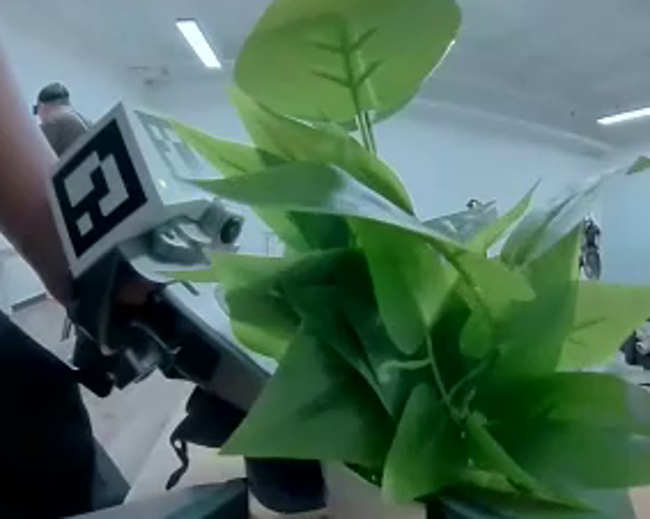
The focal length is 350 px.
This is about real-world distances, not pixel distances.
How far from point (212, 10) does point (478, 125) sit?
4.029 metres

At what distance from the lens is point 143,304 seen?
0.554 feet

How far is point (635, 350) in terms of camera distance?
1365mm

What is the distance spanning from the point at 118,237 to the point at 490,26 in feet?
16.953

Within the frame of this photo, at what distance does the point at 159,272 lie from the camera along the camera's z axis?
162 mm

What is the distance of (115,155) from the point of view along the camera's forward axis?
15.6cm

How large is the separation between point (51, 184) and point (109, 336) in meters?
0.094

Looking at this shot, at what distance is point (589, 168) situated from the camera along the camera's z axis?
16.049 ft

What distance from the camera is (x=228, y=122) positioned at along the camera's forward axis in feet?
17.284

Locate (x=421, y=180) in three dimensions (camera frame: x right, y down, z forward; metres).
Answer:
(1.494, -1.258, 5.335)

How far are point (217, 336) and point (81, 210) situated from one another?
3.85 inches

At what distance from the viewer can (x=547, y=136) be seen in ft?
16.222

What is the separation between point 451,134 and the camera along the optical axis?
17.030 feet

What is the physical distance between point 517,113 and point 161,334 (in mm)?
6087

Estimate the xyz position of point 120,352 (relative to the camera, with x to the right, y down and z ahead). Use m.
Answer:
(-0.119, 0.051, 0.179)

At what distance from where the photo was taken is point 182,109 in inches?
206.24

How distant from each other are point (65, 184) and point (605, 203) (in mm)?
6549

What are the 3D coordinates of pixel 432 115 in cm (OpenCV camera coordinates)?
(165.0, -225.8, 518.3)
